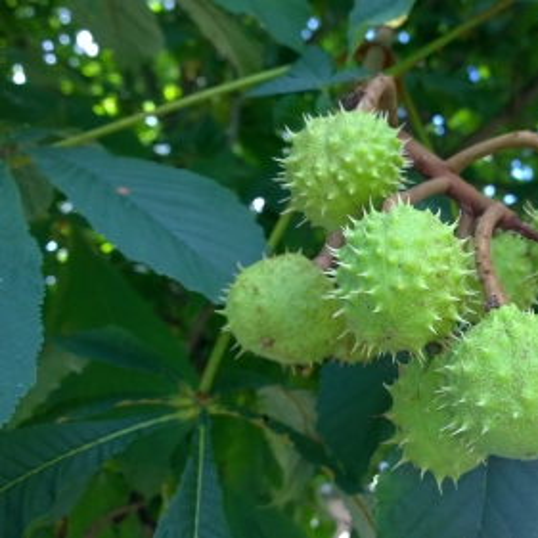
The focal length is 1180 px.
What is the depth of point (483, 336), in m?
0.355
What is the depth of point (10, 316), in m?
0.357
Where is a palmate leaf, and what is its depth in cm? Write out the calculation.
Position in the image: (159, 215)
Edges: (35, 152), (255, 261)
Size in pixels = √((255 − 35)² + (261 − 152)²) = 246 px
Physical size ≈ 9.2 cm
Depth = focal length × physical size / size in pixels = 1180 × 9.2 / 246 = 44.1 cm
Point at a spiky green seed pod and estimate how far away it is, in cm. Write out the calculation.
Position in the image: (515, 385)
Edges: (502, 307), (527, 458)
Size in pixels = √((527 − 502)² + (458 − 307)²) = 153 px
Physical size ≈ 4.6 cm
Depth = focal length × physical size / size in pixels = 1180 × 4.6 / 153 = 35.5 cm
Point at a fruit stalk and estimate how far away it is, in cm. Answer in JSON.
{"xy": [523, 142], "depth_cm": 41.5}
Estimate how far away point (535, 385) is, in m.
0.349
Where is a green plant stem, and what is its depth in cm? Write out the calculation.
Position in the image: (173, 106)
Edges: (54, 146), (288, 67)
Size in pixels = √((288 − 54)² + (146 − 67)²) = 247 px
Physical size ≈ 9.9 cm
Depth = focal length × physical size / size in pixels = 1180 × 9.9 / 247 = 47.3 cm
